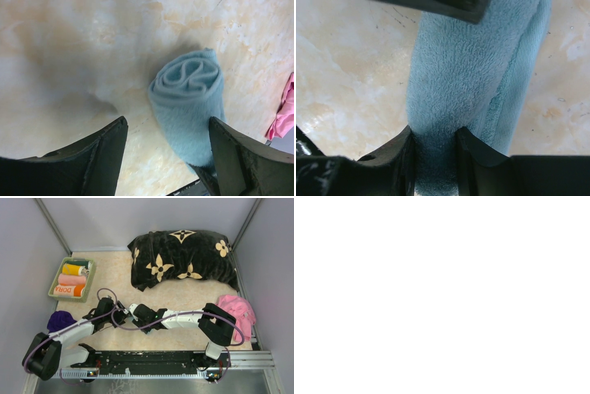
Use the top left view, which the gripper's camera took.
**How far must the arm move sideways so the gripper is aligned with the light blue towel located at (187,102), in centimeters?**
1.6 centimeters right, approximately.

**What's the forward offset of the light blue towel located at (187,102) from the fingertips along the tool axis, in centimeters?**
Approximately 0.9 centimeters.

